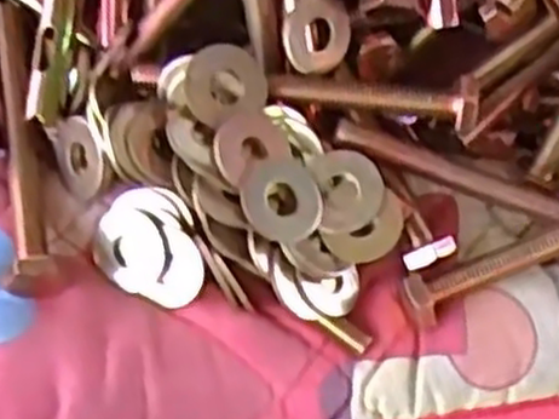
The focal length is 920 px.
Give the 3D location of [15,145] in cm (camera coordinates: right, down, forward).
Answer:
(-8.2, -1.9, 29.0)

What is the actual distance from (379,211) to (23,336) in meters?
0.11

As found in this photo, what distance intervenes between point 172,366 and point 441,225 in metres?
0.10

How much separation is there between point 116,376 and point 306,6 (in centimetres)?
12.4

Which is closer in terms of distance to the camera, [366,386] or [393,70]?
[366,386]

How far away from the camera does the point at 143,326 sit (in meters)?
0.27

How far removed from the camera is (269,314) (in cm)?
27.8

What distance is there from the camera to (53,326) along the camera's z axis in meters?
0.27

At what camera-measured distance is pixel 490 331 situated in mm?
274

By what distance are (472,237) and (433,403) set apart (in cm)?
6.2

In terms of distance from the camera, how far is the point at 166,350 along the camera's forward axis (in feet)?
0.88

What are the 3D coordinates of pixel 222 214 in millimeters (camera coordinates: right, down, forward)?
(-16, 2, 265)

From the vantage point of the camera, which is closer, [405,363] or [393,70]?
[405,363]

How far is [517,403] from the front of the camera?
267 mm

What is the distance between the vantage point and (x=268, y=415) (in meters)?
0.27

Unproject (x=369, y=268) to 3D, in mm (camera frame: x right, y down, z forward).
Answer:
(28, 18, 286)

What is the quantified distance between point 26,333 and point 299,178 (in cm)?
9.1

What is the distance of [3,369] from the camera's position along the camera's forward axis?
26.2cm

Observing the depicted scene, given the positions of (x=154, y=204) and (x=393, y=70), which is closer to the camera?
(x=154, y=204)

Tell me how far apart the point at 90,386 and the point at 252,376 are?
0.05 meters

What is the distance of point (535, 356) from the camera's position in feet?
0.89
